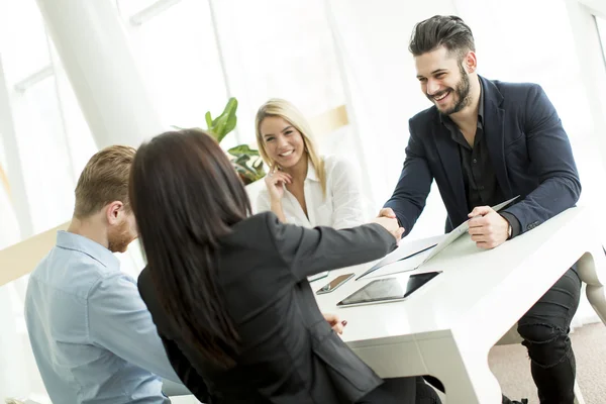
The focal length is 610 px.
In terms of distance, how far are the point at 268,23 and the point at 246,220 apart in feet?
11.0

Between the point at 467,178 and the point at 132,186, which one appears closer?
the point at 132,186

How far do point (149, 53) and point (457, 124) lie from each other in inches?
136

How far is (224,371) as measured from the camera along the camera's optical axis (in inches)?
41.3

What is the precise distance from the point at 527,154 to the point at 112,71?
217 centimetres

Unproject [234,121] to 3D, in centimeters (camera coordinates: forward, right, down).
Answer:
(362, -41, -48)

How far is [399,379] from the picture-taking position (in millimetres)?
1152

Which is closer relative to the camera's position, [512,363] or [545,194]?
[545,194]

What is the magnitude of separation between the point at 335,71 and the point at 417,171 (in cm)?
174

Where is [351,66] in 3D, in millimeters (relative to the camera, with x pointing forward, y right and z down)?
(3355, 271, -752)

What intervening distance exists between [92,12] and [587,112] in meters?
2.48

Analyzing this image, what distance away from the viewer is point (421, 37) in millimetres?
1985

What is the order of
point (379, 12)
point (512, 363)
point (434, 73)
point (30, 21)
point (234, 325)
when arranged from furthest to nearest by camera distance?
1. point (30, 21)
2. point (379, 12)
3. point (512, 363)
4. point (434, 73)
5. point (234, 325)

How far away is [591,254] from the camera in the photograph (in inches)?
63.3

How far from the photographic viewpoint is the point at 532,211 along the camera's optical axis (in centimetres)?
163

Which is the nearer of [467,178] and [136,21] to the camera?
[467,178]

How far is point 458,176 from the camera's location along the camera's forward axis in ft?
6.61

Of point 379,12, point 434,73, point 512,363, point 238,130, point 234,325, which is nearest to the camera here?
point 234,325

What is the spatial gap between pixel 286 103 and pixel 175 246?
184cm

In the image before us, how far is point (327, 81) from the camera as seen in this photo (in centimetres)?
380

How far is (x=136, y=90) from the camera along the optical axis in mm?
3197

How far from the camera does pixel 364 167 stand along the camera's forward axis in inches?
136

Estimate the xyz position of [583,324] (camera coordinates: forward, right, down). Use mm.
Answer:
(2807, 1297, 568)
